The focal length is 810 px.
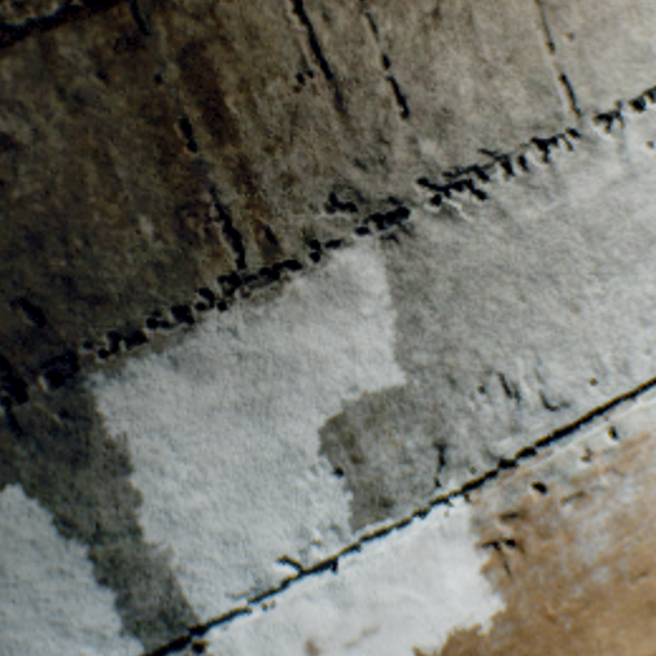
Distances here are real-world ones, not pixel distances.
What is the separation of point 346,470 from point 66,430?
1.04 ft

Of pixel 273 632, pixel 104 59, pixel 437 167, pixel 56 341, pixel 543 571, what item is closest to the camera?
pixel 104 59

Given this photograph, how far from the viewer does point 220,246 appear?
2.86 ft

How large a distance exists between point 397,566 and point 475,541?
0.33 ft

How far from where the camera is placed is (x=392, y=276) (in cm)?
93

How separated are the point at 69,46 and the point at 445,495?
663mm

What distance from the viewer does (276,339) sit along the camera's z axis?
0.91 metres

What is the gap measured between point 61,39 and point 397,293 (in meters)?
0.46

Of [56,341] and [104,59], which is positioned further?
[56,341]

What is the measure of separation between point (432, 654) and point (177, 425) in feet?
1.39

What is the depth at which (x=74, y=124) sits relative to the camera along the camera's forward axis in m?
0.80

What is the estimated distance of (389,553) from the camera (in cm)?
100

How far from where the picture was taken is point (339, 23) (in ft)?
2.77

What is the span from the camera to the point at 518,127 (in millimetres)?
937

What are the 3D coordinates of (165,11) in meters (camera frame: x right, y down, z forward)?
(-0.17, -0.33, 0.79)

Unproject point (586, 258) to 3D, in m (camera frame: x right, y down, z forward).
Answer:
(0.31, -0.09, 1.00)

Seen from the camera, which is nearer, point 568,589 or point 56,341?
point 56,341

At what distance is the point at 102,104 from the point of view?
31.4 inches

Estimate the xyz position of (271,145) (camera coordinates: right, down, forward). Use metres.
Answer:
(-0.06, -0.20, 0.86)

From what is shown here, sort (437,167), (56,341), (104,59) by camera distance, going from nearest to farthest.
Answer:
(104,59) → (56,341) → (437,167)

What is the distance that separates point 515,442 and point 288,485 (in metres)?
0.28

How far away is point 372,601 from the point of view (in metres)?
1.01

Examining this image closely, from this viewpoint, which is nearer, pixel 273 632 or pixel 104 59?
pixel 104 59
